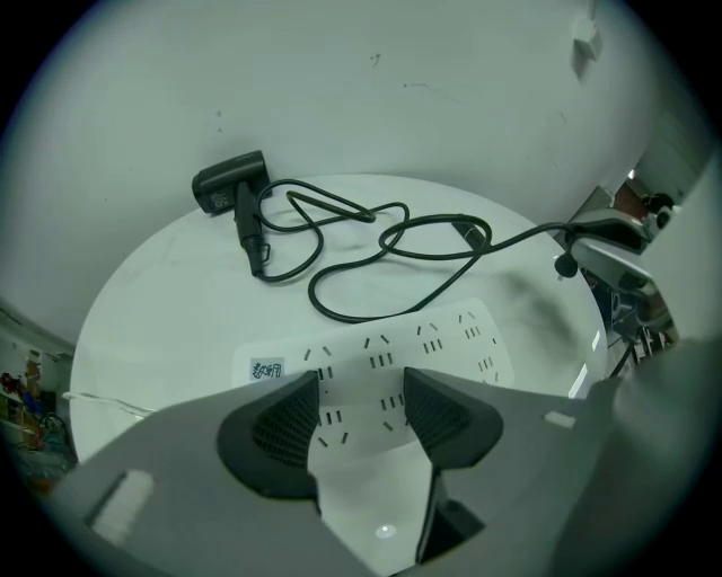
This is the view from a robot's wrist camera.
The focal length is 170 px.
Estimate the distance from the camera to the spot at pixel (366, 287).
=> Roughly 178 mm from the viewpoint.
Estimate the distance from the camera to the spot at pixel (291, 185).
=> Roughly 269 mm from the viewpoint.
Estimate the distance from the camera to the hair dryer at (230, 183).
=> Roughly 191 mm from the viewpoint.
